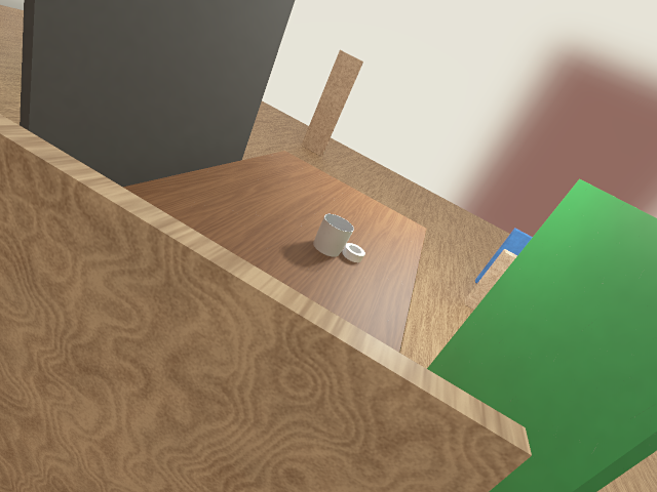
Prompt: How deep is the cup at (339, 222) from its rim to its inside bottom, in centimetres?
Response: 6.1 cm

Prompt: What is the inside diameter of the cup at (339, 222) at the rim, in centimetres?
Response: 6.7 cm

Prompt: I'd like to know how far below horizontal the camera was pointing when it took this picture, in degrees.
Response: 26°

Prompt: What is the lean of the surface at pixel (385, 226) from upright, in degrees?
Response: 90°

